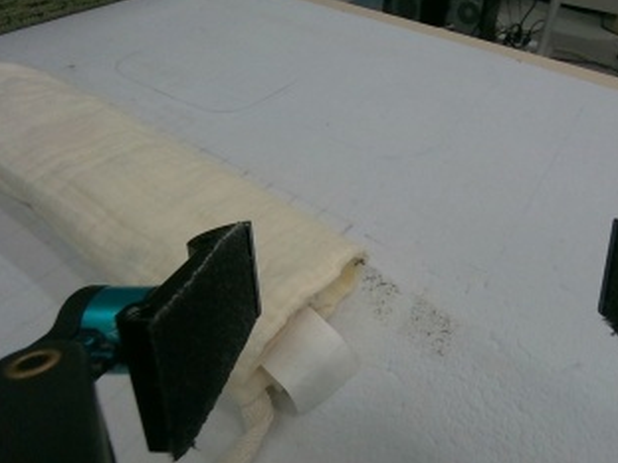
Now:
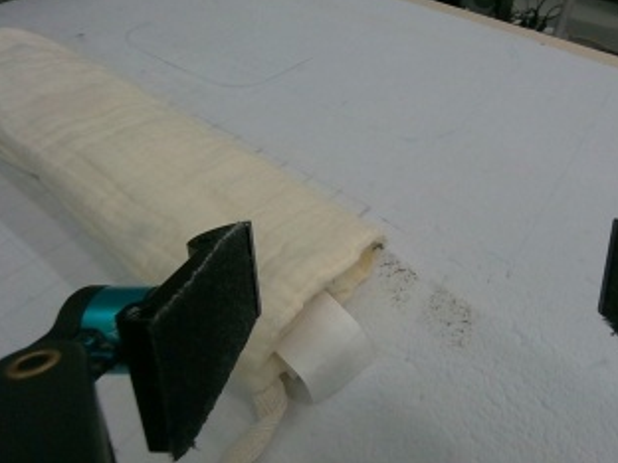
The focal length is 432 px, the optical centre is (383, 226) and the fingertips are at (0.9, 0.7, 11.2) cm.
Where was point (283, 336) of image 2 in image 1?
[267, 350]
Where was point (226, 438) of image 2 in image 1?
[215, 450]
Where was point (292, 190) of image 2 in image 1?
[276, 211]
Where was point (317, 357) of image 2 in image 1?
[302, 369]
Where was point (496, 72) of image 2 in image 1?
[474, 89]
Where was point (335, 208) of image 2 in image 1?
[319, 226]
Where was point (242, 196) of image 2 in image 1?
[228, 218]
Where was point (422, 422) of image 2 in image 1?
[404, 429]
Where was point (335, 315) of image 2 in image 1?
[318, 329]
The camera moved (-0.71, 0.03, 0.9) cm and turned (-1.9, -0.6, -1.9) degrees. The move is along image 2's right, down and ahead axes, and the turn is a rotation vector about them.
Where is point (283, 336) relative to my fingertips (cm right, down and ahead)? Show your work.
In image 1: (267, 350)
Lens distortion: small
Without the rotation = (267, 350) rotated by (1.9, 0.6, 1.9) degrees = (269, 331)
Disparity in x = 269 − 283 = -14 px
Pixels from centre = 269 − 383 = -114 px
Depth = (focal length × move right − pixels from centre × move ahead) / disparity = (432 × (-0.71) − (-114) × 0.9) / (-14) = (-306.72 − (-102.6)) / (-14) = -204.12 / (-14) = 14.6 cm
Right of the camera = (x − centre x) × depth / focal length = (283 − 383) × 14.6 / 432 = -3.4 cm
Down from the camera = (y − centre y) × depth / focal length = (336 − 226) × 14.6 / 432 = 3.7 cm
Offset = (right, down, depth) − fingertips = (-3.4, 3.7, 14.6) − (0.9, 0.7, 11.2) = (-4.3, 3.0, 3.4) cm
Is that point where the fingertips would close? no
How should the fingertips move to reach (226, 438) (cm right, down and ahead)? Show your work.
In image 1: (215, 450)
Lens distortion: small
Without the rotation = (215, 450) rotated by (1.9, 0.6, 1.9) degrees = (216, 426)
Disparity in y = 426 − 438 = -12 px
Pixels from centre = 426 − 226 = 200 px
Depth = (focal length × move down − pixels from centre × move ahead) / disparity = (432 × 0.03 − 200 × 0.9) / (-12) = (12.96 − 180) / (-12) = -167.04 / (-12) = 13.9 cm
Right of the camera = (x − centre x) × depth / focal length = (226 − 383) × 13.9 / 432 = -5.1 cm
Down from the camera = (y − centre y) × depth / focal length = (438 − 226) × 13.9 / 432 = 6.8 cm
Offset = (right, down, depth) − fingertips = (-5.1, 6.8, 13.9) − (0.9, 0.7, 11.2) = (-6.0, 6.1, 2.7) cm
Is that point where the fingertips would close? no
